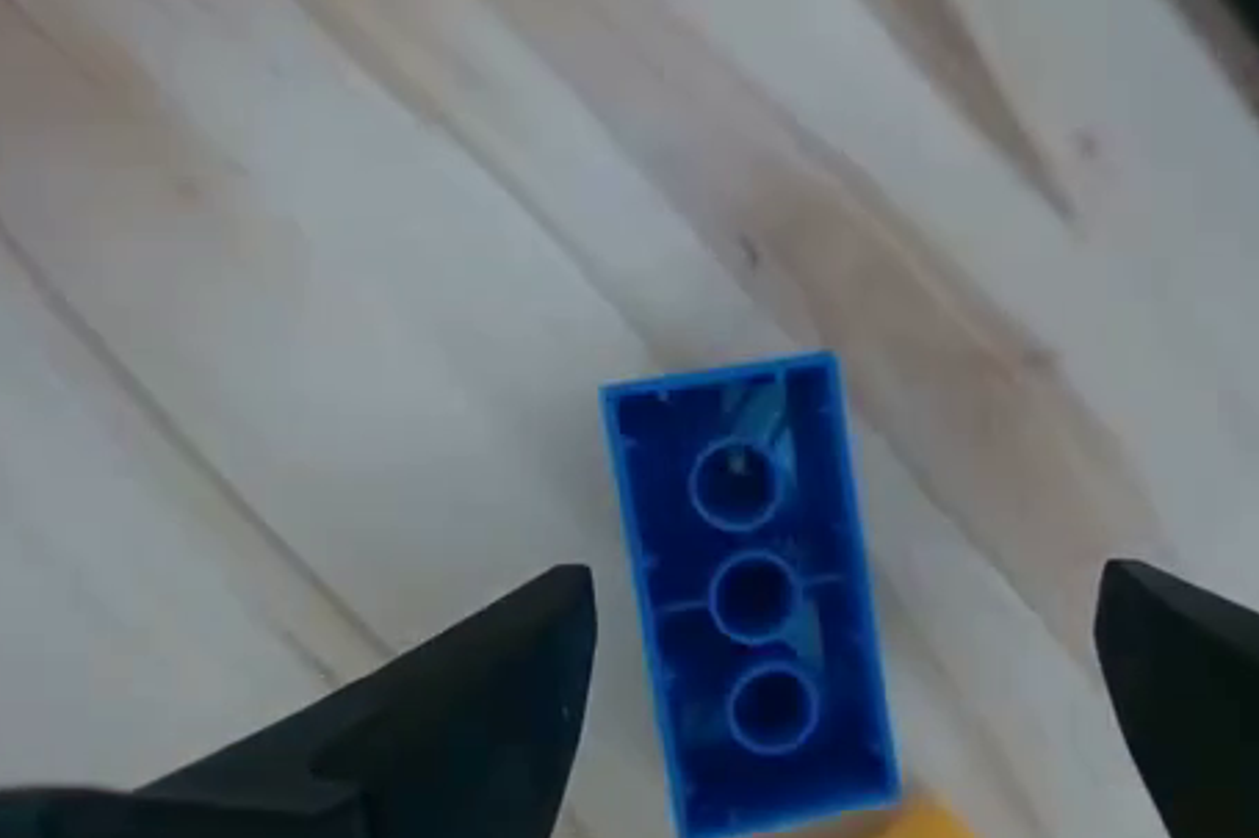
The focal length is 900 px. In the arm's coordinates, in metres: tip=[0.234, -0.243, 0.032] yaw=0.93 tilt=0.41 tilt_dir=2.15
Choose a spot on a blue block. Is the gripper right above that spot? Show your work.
Blue block: pixel (751, 598)
Where the gripper would land: (825, 587)
Gap right in the picture ≈ -0.010 m
Gap up in the picture ≈ -0.001 m
Picture right, in the arm's axes = (cos(yaw), sin(yaw)) = (cos(0.93), sin(0.93)) = (0.598, 0.802)
Picture up, in the arm's axes = (-sin(yaw), cos(yaw)) = (-0.802, 0.598)
Move = gap right * picture right + gap up * picture up = -0.010 * (0.598, 0.802) + (-0.001) * (-0.802, 0.598) = (-0.005, -0.009) m
Goal = tip + move = (0.234, -0.243) + (-0.005, -0.009) = (0.229, -0.252) m
Distance to move = sqrt((-0.005)^2 + (-0.009)^2) = 0.010 m
Lined up (within 0.02 m)? 0.010 < 0.02, so yes
